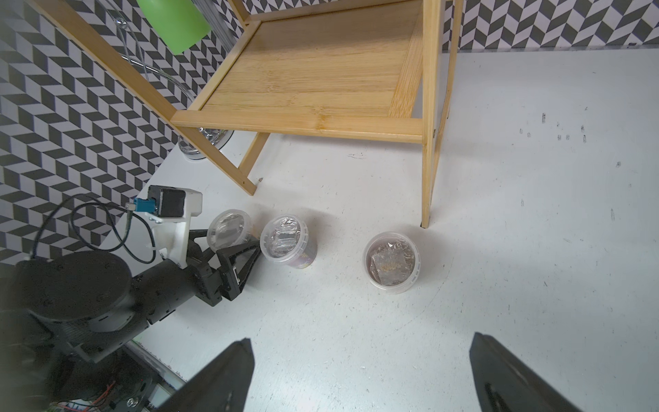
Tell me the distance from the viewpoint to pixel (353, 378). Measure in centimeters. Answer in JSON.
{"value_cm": 28.1}
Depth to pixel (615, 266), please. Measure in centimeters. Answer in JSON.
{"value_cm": 26.9}
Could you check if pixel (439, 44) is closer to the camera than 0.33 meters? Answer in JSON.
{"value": true}
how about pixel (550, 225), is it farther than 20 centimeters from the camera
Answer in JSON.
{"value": true}
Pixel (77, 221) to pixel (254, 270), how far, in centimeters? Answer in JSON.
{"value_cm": 46.4}
